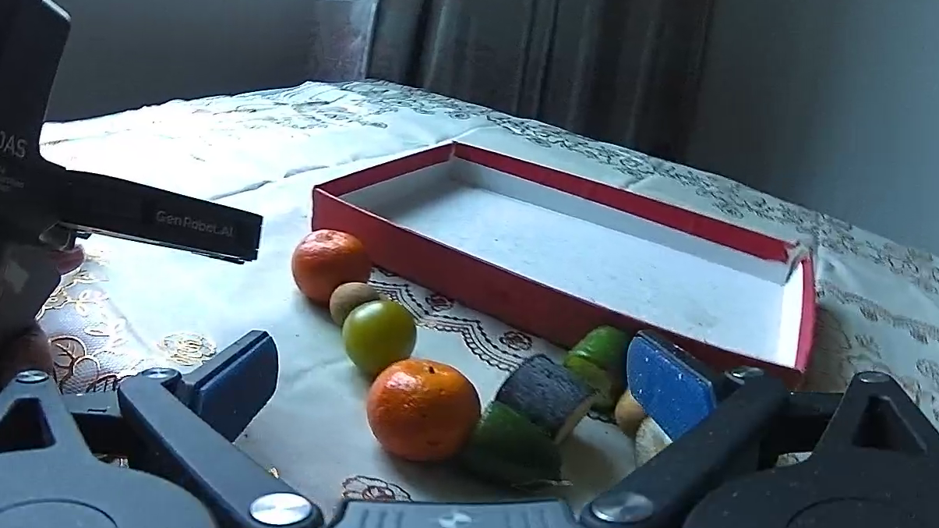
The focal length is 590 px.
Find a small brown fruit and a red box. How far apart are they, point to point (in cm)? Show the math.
Small brown fruit: pixel (354, 293), depth ≈ 29.0 cm
Red box: pixel (560, 303), depth ≈ 29.3 cm
Gap in the image plane ≈ 10.5 cm
Depth gap = 29.3 − 29.0 = 0.3 cm
Distance = √(gap in the image plane² + depth gap²) = √(10.5² + 0.3²) = 10.5 cm
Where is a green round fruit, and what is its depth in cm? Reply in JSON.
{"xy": [379, 336], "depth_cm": 25.6}
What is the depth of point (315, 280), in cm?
30.5
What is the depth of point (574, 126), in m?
1.175
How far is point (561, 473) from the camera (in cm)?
21.6
